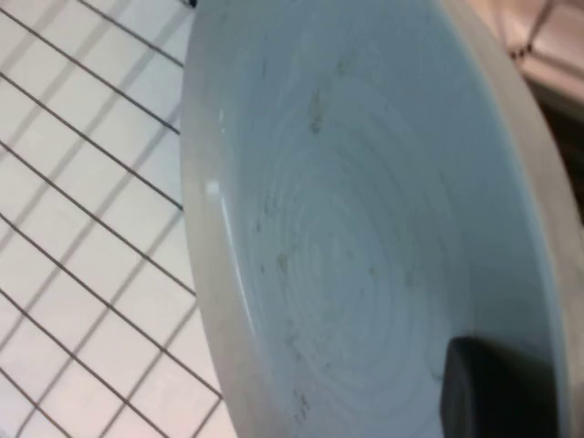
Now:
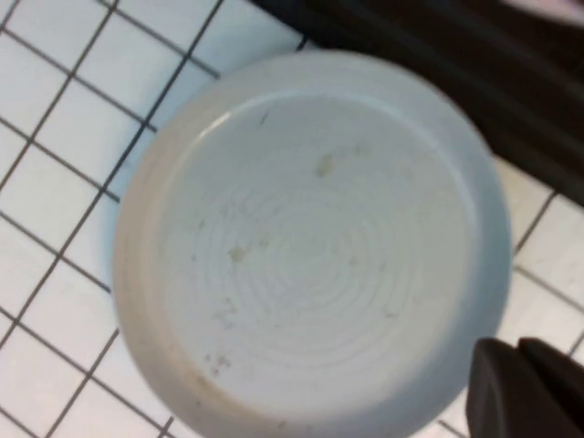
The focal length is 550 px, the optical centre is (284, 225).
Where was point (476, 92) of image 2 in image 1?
[580, 146]
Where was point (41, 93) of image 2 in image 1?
[179, 148]
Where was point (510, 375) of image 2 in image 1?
on the gripper
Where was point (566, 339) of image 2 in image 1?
out of view
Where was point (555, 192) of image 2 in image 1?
out of view
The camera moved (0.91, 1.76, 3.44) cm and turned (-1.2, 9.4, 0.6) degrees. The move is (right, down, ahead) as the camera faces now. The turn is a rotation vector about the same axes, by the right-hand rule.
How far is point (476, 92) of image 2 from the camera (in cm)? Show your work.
Match in image 1: (580, 146)
Lens distortion: small
With the camera's turn undone = (580, 146) rotated by (1.2, -9.4, -0.6) degrees = (472, 138)
Parallax in y = 138 − 92 = 46 px
Pixels from centre = 138 − 225 = -87 px
Depth = (focal length × move down − pixels from centre × move ahead) / parallax = (550 × 1.76 − (-87) × 3.44) / 46 = (968 − (-299.28)) / 46 = 1267.28 / 46 = 27.5 cm
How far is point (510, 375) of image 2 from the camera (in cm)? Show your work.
Match in image 1: it moves with the camera, so can't triangulate
Depth ≈ 9.5 cm
